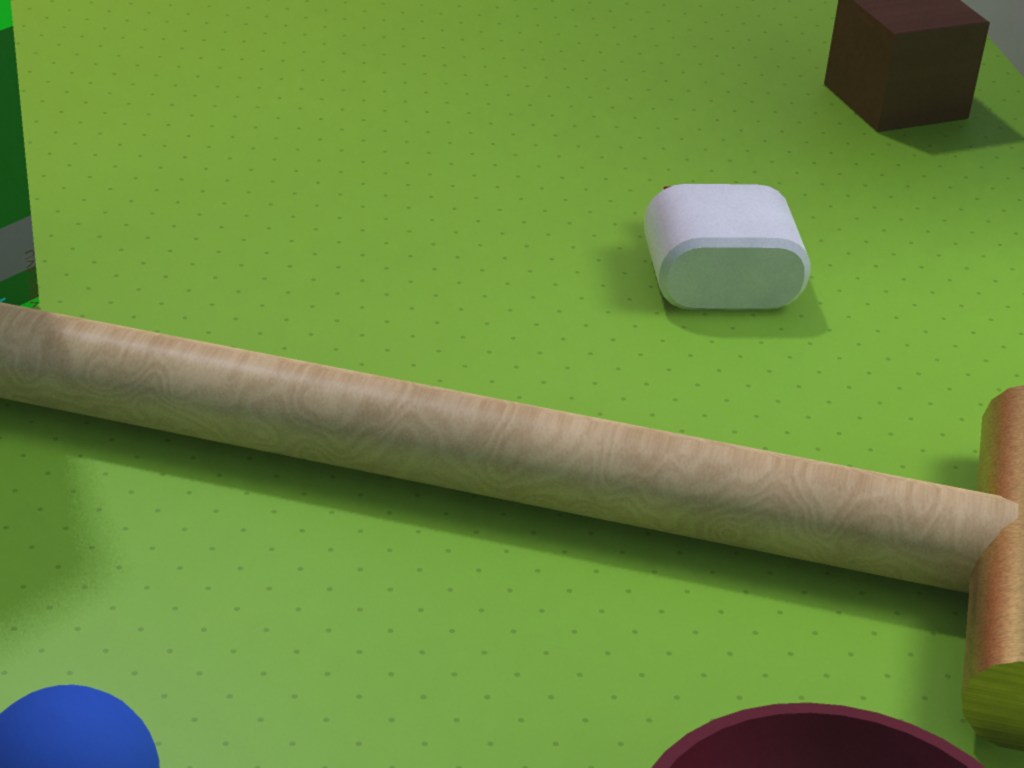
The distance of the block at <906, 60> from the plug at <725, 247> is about 144 mm.
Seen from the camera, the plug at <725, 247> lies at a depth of 564 mm.
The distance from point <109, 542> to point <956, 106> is 359 mm.
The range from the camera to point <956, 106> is 686 mm.
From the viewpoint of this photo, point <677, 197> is 583 mm away.
